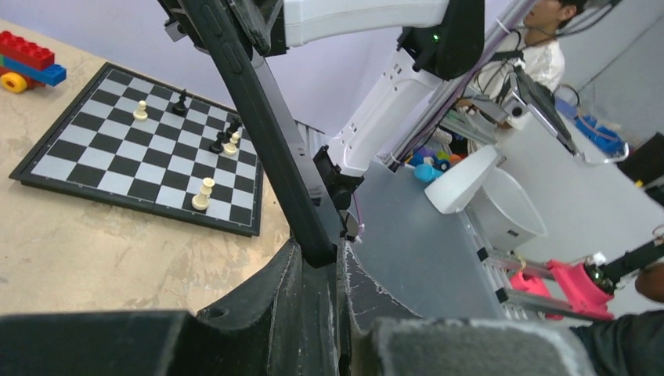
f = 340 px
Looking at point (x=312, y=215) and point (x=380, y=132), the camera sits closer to point (x=312, y=215).
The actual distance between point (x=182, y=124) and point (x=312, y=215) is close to 0.569 metres.
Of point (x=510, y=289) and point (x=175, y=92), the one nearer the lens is point (x=175, y=92).
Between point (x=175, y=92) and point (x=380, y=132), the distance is 0.433 metres.
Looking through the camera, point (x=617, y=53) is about 2.574 metres away.
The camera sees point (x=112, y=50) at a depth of 0.661 metres.
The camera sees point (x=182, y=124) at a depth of 0.610 metres.
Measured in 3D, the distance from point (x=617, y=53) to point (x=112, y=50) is 3.333 metres.
